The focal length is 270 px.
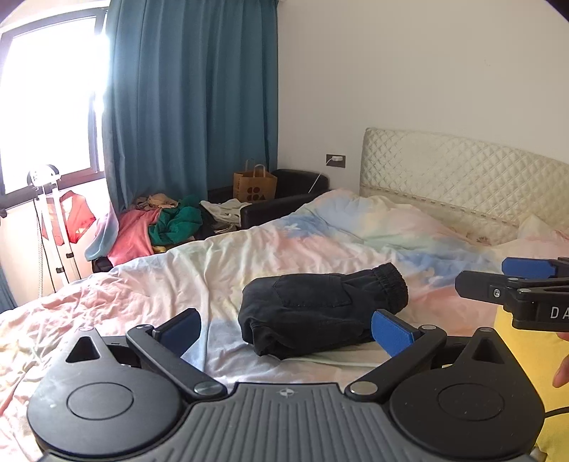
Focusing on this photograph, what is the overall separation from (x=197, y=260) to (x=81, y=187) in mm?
1365

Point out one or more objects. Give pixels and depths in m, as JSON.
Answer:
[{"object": "brown paper bag", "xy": [254, 187], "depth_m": 1.939}, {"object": "quilted headboard", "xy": [462, 177], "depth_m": 1.127}, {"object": "pastel duvet", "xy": [320, 234], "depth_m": 1.111}]

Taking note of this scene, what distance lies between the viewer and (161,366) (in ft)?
0.229

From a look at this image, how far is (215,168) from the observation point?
1.971 meters

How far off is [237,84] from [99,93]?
3.523 ft

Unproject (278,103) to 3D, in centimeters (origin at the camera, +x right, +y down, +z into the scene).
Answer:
(-7.7, -123.3, 203.0)

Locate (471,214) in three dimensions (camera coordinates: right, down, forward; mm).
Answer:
(937, -175, 1123)

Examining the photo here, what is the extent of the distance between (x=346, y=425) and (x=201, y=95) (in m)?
2.073

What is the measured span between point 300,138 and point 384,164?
80.8 cm

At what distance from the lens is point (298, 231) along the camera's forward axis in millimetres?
1124

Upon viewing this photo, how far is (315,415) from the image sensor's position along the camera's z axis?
5.3 centimetres

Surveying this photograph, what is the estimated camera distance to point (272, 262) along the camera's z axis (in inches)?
35.80

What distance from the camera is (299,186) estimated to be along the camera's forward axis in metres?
1.958

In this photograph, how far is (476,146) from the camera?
1031mm

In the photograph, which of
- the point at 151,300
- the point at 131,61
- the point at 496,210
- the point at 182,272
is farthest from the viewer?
the point at 131,61

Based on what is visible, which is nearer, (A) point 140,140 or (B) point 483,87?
(B) point 483,87

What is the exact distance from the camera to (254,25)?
166.9cm
